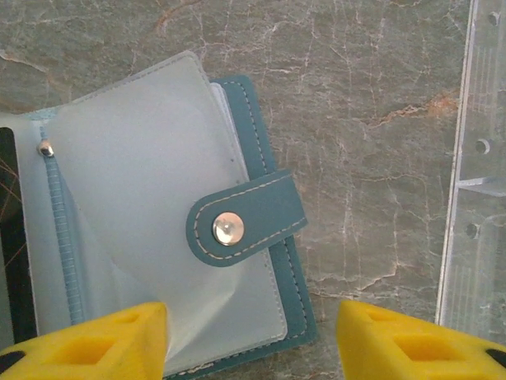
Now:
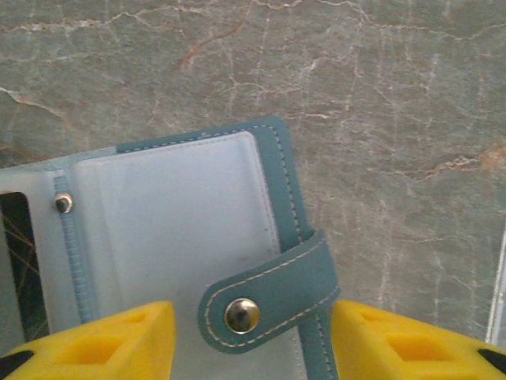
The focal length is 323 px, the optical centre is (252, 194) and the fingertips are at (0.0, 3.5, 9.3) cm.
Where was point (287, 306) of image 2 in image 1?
[265, 225]
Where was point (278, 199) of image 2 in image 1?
[245, 139]
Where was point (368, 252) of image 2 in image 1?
[331, 190]
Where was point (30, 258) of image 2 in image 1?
[13, 186]
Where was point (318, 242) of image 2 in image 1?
[285, 175]
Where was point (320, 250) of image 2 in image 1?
[288, 182]
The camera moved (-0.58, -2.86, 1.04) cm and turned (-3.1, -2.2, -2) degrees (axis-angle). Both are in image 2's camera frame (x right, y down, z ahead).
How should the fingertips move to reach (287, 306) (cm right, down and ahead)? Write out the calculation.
Same point in image 1: (265, 225)
Lens distortion: small
With the camera's turn undone = (265, 225) rotated by (3.1, 2.2, 2) degrees = (277, 208)
Parallax in y = 208 - 306 = -98 px
Pixels from centre = 208 - 194 = 14 px
Depth = (focal length * move down - pixels from centre * move ahead) / parallax = (323 * (-2.86) - 14 * 1.04) / (-98) = (-923.78 - 14.56) / (-98) = -938.34 / (-98) = 9.6 cm
Right of the camera = (x - centre x) * depth / focal length = (287 - 252) * 9.6 / 323 = 1.0 cm
Down from the camera = (y - centre y) * depth / focal length = (306 - 194) * 9.6 / 323 = 3.3 cm
Offset = (right, down, depth) - fingertips = (1.0, 3.3, 9.6) - (0.0, 3.5, 9.3) = (1.0, -0.2, 0.3) cm
Between the fingers? yes
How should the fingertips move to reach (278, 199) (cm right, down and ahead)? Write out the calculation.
Same point in image 1: (245, 139)
Lens distortion: small
With the camera's turn undone = (245, 139) rotated by (3.1, 2.2, 2) degrees = (260, 121)
Parallax in y = 121 - 199 = -78 px
Pixels from centre = 121 - 194 = -73 px
Depth = (focal length * move down - pixels from centre * move ahead) / parallax = (323 * (-2.86) - (-73) * 1.04) / (-78) = (-923.78 - (-75.92)) / (-78) = -847.86 / (-78) = 10.9 cm
Right of the camera = (x - centre x) * depth / focal length = (278 - 252) * 10.9 / 323 = 0.9 cm
Down from the camera = (y - centre y) * depth / focal length = (199 - 194) * 10.9 / 323 = 0.2 cm
Offset = (right, down, depth) - fingertips = (0.9, 0.2, 10.9) - (0.0, 3.5, 9.3) = (0.9, -3.3, 1.6) cm
Between the fingers? no
